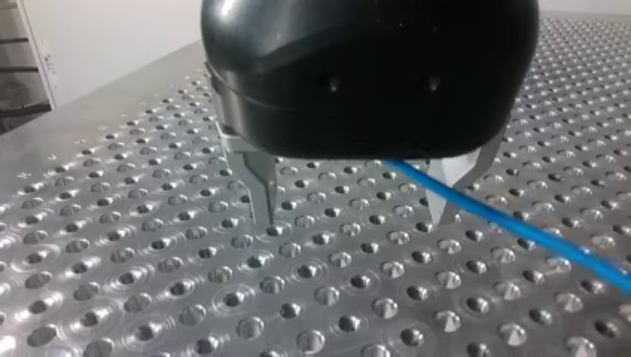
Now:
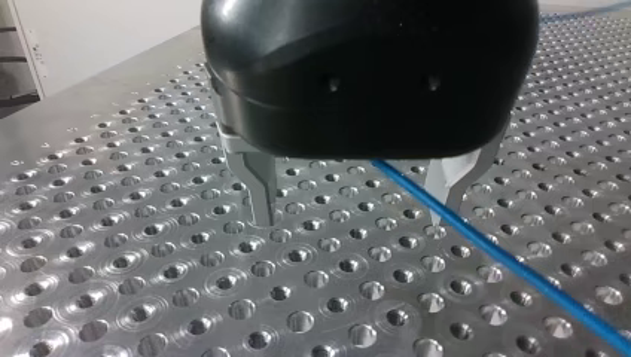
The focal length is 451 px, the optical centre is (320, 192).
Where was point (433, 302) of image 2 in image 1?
[449, 321]
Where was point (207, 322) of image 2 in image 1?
[214, 341]
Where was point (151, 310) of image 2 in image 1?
[157, 328]
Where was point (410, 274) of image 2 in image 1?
[424, 291]
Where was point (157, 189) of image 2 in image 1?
[164, 202]
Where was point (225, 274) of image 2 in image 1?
[233, 290]
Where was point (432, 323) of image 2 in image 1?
[448, 343]
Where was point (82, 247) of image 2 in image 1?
[88, 262]
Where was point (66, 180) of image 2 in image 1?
[72, 193]
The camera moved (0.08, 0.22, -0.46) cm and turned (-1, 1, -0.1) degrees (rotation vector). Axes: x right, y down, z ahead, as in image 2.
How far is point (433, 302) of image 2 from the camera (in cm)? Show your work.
Same point in image 1: (449, 321)
Lens distortion: small
Without the rotation = (449, 321) rotated by (1, -1, 0.1) degrees = (440, 312)
Parallax in y = 312 - 302 = 10 px
Pixels from centre = 312 - 192 = 120 px
Depth = (focal length * move down - pixels from centre * move ahead) / parallax = (451 * 0.22 - 120 * (-0.46)) / 10 = (99.22 - (-55.2)) / 10 = 154.42 / 10 = 15.4 cm
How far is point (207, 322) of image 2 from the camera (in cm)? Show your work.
Same point in image 1: (214, 341)
Lens distortion: small
Without the rotation = (214, 341) rotated by (1, -1, 0.1) degrees = (206, 333)
Parallax in y = 333 - 322 = 11 px
Pixels from centre = 333 - 192 = 141 px
Depth = (focal length * move down - pixels from centre * move ahead) / parallax = (451 * 0.22 - 141 * (-0.46)) / 11 = (99.22 - (-64.86)) / 11 = 164.08 / 11 = 14.9 cm
